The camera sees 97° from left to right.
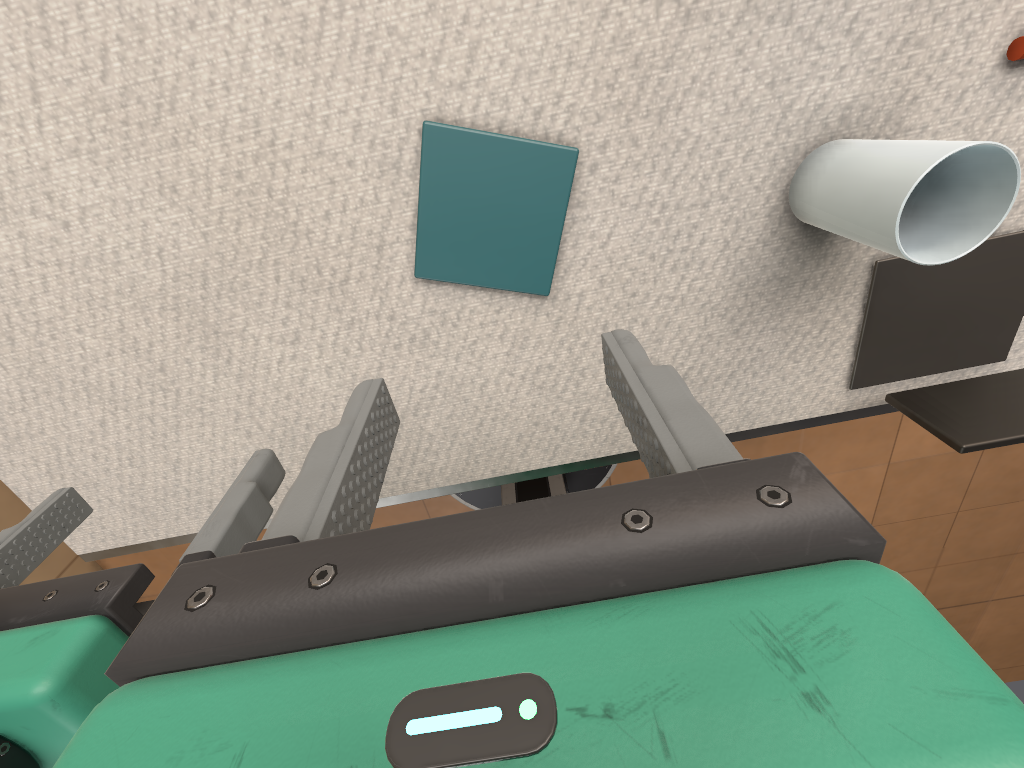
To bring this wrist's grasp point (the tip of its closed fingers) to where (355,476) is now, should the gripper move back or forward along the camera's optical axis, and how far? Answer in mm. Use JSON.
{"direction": "back", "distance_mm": 41}

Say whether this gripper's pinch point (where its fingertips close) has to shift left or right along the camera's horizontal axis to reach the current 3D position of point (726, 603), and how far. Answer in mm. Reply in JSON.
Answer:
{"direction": "right", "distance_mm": 32}

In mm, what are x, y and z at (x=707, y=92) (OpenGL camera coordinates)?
(158, 236, -370)

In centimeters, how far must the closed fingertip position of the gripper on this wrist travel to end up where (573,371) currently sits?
33.6

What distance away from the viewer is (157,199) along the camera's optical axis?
38.9cm

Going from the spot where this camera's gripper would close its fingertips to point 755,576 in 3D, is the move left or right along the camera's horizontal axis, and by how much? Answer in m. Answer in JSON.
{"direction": "right", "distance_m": 0.038}

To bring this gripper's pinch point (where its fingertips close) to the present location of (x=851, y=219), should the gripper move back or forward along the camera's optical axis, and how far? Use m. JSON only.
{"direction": "forward", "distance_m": 0.176}

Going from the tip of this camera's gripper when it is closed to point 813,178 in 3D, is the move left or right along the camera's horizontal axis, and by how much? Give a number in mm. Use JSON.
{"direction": "right", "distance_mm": 255}

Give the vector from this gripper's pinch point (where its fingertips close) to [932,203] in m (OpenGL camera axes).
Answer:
(0.326, 0.136, -0.183)

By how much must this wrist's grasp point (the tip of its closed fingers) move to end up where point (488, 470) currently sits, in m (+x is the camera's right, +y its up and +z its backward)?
(-0.023, -0.107, -0.391)

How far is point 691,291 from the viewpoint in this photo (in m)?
0.454

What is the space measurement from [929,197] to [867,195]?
0.076 meters

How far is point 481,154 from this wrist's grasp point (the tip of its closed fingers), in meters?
0.284

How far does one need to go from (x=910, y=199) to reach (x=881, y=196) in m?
0.090

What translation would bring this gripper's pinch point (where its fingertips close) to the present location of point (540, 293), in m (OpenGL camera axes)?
(0.033, 0.085, -0.274)

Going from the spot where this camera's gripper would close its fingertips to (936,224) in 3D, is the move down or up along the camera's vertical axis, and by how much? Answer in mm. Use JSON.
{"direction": "up", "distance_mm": 117}

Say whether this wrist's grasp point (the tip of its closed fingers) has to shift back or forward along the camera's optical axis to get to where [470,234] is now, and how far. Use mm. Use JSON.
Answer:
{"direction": "forward", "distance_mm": 243}

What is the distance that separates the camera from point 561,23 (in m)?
0.343

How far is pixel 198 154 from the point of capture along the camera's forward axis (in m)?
0.373

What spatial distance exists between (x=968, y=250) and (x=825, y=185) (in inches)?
4.12
